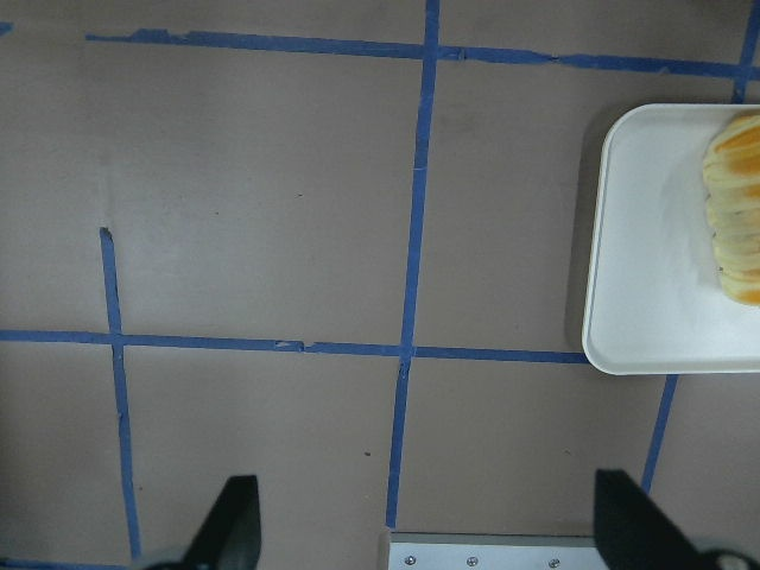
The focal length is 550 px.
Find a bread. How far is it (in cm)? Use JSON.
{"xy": [732, 159], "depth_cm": 39.7}
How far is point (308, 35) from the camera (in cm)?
39.7
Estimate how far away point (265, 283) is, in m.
0.452
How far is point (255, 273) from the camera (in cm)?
45.0
